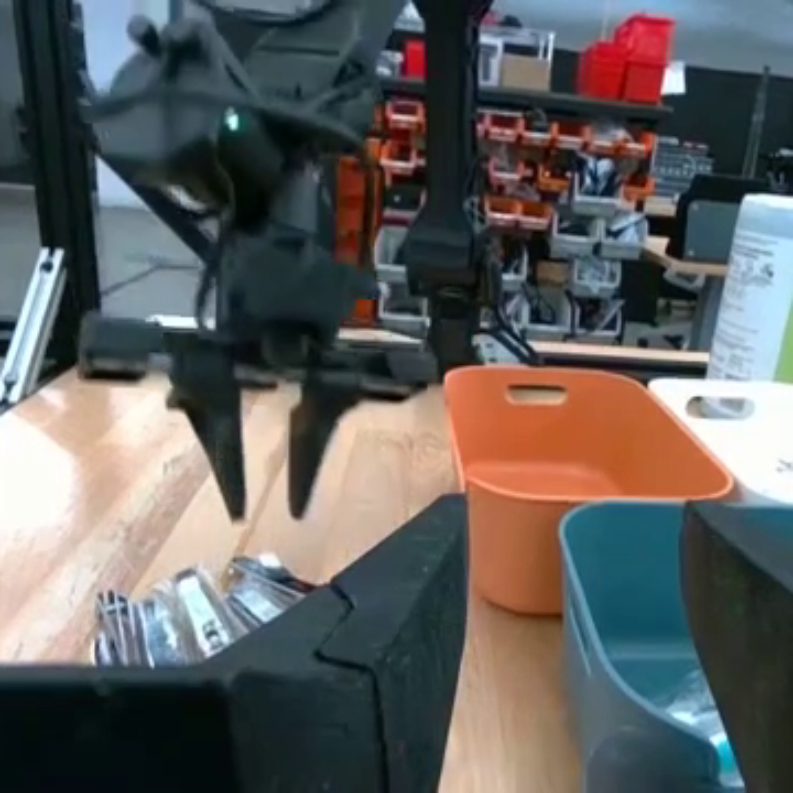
How big is the gap between the gripper tips and the orange tray near x=569, y=439? The orange tray near x=569, y=439 lies roughly 44.0 cm from the fingertips.
